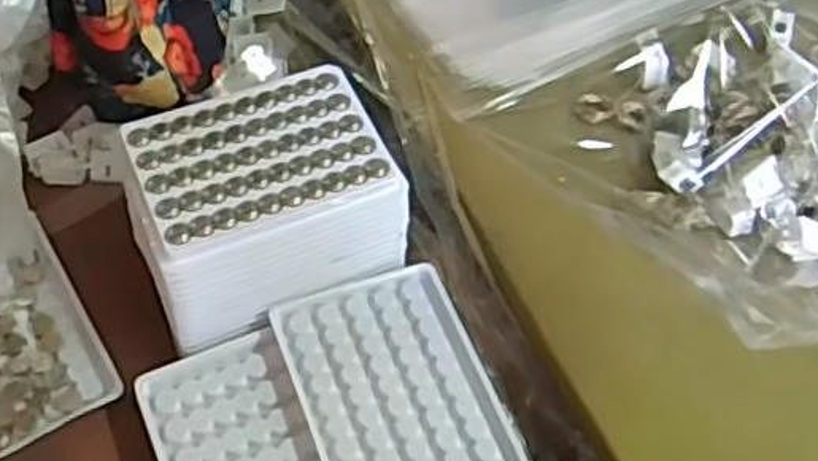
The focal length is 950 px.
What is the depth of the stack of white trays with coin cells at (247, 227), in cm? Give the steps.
Edges: (137, 245), (390, 150)
True span ≈ 14.3 cm
Span in the image = √((390 − 137)² + (245 − 150)²) = 270 px
Depth = focal length × true span / span in the image = 950 × 14.3 / 270 = 50.3 cm
